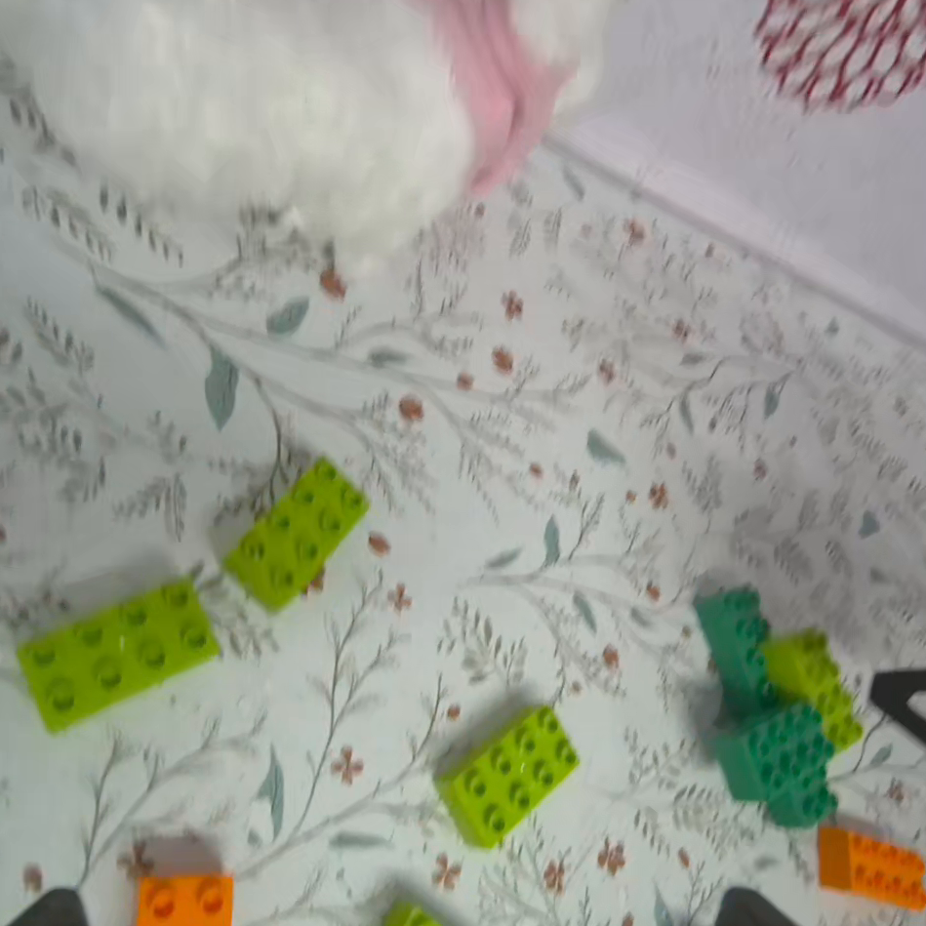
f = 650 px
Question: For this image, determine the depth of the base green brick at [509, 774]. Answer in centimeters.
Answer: 29 centimeters.

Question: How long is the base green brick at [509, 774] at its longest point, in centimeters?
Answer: 7 centimeters.

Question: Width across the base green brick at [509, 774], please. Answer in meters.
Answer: 0.03 meters.

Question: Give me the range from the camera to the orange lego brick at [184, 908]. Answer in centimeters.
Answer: 23 centimeters.

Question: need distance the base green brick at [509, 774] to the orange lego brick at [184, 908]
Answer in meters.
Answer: 0.14 meters.

